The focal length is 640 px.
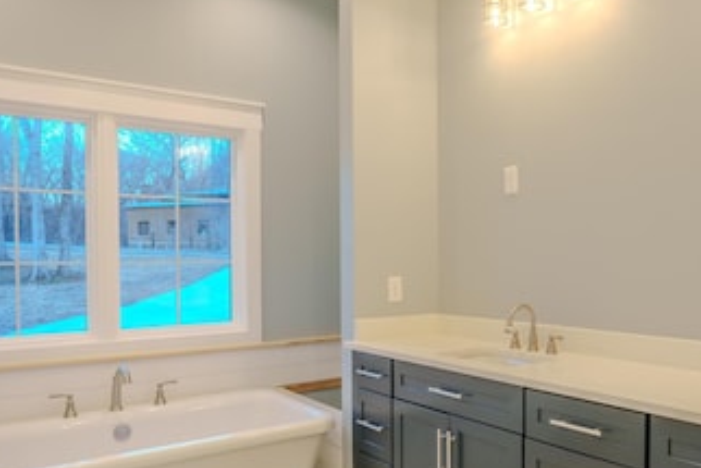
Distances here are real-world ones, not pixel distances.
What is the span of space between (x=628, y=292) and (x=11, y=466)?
267cm

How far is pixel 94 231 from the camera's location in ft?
11.2

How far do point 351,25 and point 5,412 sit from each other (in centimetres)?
237

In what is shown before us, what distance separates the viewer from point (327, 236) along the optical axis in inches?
158

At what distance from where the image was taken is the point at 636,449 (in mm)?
1647

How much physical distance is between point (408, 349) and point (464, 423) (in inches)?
17.6

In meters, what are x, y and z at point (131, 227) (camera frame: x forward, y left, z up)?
(3.57, 1.14, 0.03)

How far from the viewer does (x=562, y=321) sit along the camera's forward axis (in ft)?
8.34

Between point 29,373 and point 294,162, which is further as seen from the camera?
point 294,162

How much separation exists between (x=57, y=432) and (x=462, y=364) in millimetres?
1888

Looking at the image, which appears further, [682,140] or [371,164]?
[371,164]

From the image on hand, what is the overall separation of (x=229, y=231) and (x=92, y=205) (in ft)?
2.43

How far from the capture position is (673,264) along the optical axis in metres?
2.12

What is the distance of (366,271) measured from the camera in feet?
9.87

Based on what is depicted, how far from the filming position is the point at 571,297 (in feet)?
8.22

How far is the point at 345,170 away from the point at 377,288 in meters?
0.57

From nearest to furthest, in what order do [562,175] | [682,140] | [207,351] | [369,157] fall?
[682,140] → [562,175] → [369,157] → [207,351]

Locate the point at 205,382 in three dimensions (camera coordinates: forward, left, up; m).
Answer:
(3.57, 0.77, -0.82)

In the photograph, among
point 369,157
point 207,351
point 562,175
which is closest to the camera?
point 562,175

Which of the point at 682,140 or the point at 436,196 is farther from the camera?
the point at 436,196

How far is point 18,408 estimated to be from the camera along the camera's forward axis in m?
3.12

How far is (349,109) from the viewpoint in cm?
301

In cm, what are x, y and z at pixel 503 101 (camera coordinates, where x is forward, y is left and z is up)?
(284, -70, 59)
